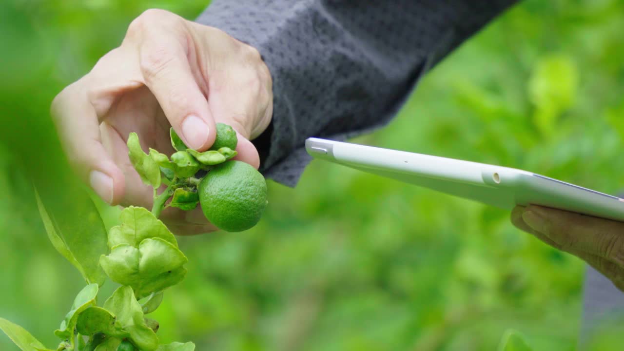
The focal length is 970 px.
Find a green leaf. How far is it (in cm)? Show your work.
Pixel: (78, 238)
Opposite edges: (36, 191), (104, 282)
Size in the image = √((104 − 36)² + (282 − 191)²) = 114 px
Real size ≈ 5.0 cm
Distance = focal length × real size / size in the image = 970 × 5.0 / 114 = 42.5 cm
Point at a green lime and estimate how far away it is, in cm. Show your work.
Pixel: (233, 196)
Opposite edges: (228, 161), (238, 231)
Size in the image = √((238 − 228)² + (231 − 161)²) = 71 px
Real size ≈ 3.4 cm
Distance = focal length × real size / size in the image = 970 × 3.4 / 71 = 46.5 cm
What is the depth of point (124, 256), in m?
0.423
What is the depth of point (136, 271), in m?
0.424
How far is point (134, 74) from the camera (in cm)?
55.3
